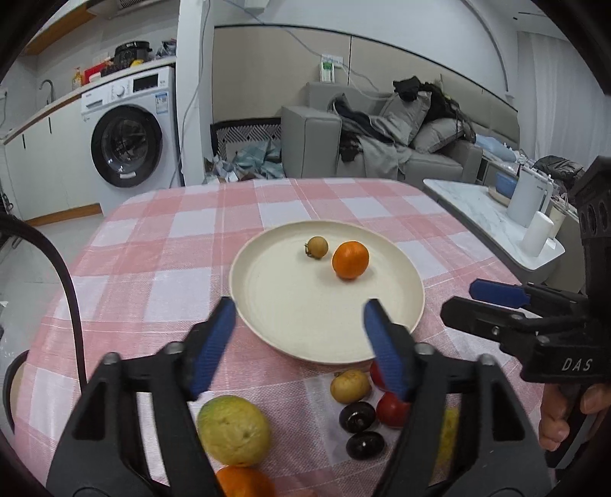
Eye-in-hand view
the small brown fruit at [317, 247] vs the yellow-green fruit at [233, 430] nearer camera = yellow-green fruit
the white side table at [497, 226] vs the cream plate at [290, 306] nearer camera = cream plate
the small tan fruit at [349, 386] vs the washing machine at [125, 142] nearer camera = small tan fruit
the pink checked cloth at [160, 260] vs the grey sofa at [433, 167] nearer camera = pink checked cloth
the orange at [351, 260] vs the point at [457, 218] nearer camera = orange at [351, 260]
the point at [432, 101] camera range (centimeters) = 121.2
